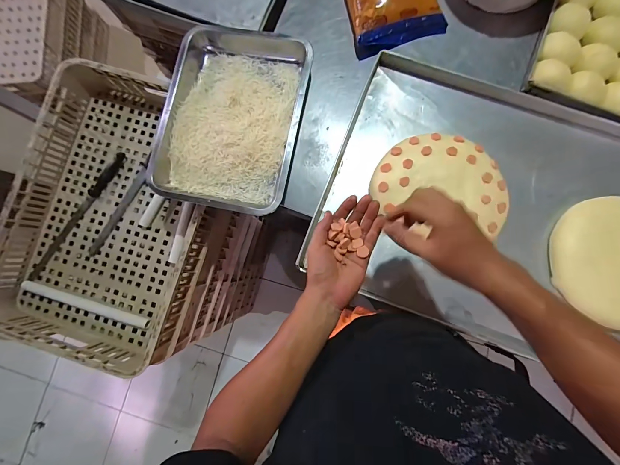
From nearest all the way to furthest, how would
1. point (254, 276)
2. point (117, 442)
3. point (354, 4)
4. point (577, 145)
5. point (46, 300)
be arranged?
point (577, 145) → point (354, 4) → point (46, 300) → point (254, 276) → point (117, 442)

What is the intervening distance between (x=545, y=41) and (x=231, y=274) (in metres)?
0.930

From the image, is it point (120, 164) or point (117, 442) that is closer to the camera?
point (120, 164)

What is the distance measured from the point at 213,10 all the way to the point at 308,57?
0.897ft

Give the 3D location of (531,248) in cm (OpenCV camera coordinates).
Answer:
(40.9, 2.9, 52.5)

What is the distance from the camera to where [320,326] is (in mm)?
386

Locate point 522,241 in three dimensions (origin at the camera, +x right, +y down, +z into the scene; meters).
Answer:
(0.398, 0.017, 0.533)

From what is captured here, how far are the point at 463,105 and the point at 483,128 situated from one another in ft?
0.195

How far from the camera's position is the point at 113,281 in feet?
2.188

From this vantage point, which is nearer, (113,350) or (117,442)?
(113,350)

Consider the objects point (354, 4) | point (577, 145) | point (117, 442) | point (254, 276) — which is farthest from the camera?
point (117, 442)

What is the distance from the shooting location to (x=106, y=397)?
1437mm

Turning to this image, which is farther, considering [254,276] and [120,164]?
[254,276]

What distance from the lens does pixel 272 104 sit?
565mm

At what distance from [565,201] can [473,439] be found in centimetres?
50.7

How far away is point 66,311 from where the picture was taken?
26.36 inches

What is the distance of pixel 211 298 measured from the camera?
807mm

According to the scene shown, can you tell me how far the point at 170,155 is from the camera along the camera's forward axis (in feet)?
1.839

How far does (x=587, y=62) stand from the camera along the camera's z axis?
535mm

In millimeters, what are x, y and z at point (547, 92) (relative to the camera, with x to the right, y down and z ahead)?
(436, -257, 522)

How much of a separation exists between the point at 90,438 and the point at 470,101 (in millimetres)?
2128

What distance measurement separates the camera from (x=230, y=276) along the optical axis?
0.909m

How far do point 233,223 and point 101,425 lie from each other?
4.717 ft
